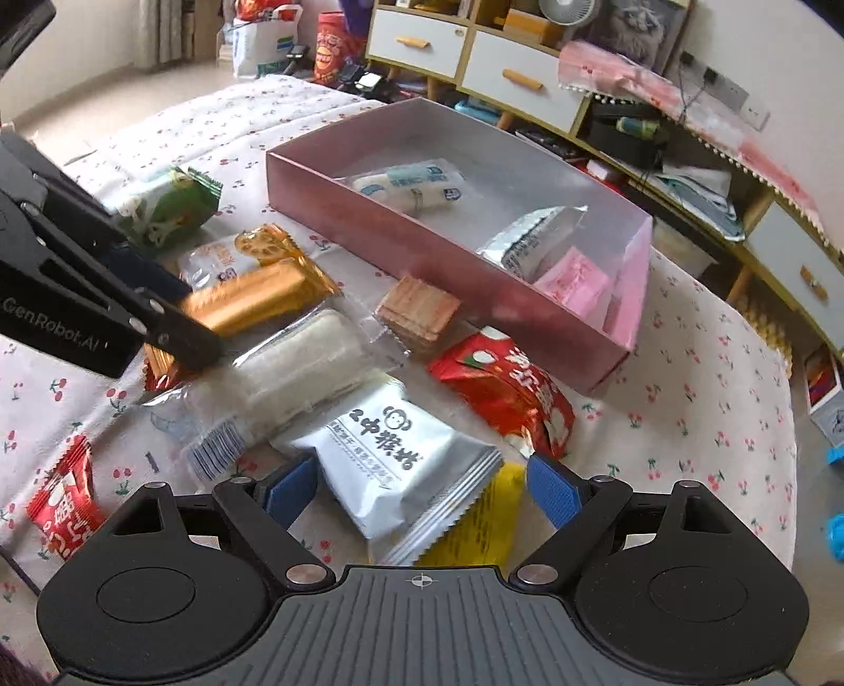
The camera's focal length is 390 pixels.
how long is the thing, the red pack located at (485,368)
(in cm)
7.4 centimetres, roughly.
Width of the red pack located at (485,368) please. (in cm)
Best guess: 3.5 centimetres.
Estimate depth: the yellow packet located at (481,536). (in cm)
Around 13.7 centimetres.
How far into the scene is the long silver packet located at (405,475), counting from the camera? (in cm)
It's 13.4 centimetres away.
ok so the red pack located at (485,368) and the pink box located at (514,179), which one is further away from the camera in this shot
The pink box, by depth.
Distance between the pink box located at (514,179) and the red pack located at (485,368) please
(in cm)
~23.8 centimetres
